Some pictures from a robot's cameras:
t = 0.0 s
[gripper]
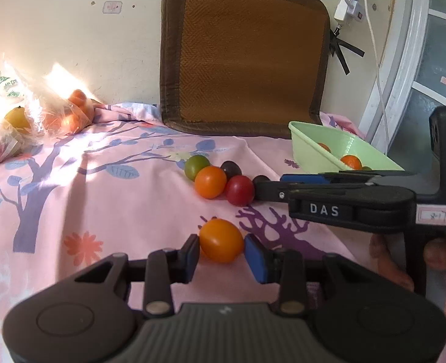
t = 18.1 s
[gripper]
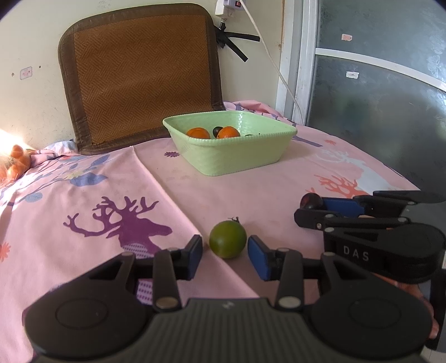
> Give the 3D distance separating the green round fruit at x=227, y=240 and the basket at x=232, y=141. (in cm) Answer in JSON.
{"estimate_cm": 12.3}
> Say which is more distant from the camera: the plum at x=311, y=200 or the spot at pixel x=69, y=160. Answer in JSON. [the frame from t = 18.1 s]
{"estimate": "spot at pixel x=69, y=160"}
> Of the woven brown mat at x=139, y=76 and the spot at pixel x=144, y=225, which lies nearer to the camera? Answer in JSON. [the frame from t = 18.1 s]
{"estimate": "spot at pixel x=144, y=225"}
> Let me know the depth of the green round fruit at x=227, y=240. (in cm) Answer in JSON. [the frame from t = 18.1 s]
{"estimate_cm": 14.5}
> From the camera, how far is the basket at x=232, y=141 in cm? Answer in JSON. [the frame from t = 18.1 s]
{"estimate_cm": 23.0}
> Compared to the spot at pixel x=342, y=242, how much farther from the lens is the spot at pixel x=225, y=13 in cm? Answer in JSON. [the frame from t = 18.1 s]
{"estimate_cm": 27.1}
